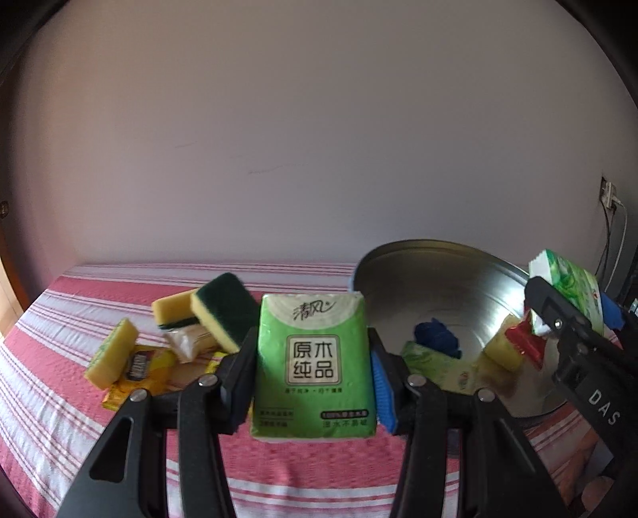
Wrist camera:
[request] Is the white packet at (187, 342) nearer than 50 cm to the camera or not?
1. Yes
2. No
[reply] 1.
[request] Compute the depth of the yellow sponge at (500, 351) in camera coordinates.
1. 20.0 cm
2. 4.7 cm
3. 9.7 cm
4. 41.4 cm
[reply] 1.
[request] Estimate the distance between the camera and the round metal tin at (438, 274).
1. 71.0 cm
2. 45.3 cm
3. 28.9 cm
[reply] 3.
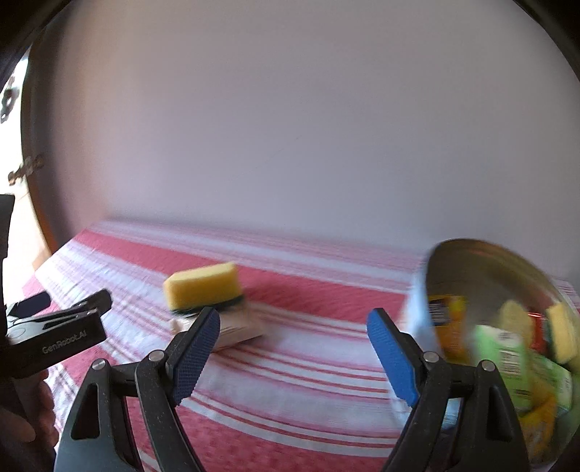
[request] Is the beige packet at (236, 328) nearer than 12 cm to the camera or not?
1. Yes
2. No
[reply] 2.
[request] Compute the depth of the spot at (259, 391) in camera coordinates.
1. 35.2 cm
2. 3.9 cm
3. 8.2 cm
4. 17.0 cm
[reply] 4.
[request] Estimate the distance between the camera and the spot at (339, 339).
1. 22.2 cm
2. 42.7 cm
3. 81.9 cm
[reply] 1.
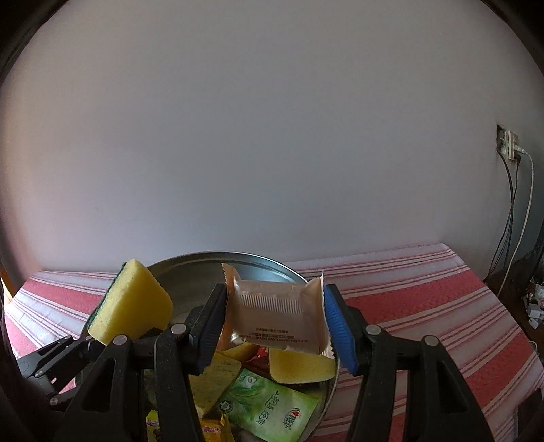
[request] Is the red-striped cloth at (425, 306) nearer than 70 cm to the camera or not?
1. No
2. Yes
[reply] 2.
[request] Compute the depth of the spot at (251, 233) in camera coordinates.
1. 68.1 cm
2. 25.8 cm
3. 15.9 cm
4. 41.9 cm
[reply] 4.
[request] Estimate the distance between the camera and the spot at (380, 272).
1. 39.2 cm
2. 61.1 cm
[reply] 1.
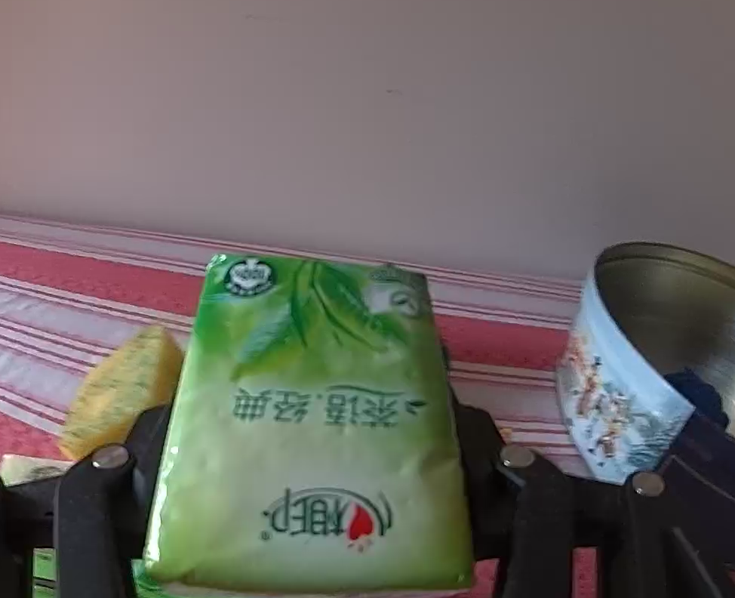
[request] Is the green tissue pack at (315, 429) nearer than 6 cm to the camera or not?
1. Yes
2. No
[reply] 2.
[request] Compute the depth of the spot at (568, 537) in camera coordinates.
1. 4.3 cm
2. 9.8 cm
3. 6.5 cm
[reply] 3.
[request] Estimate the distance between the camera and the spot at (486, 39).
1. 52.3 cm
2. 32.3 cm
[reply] 2.
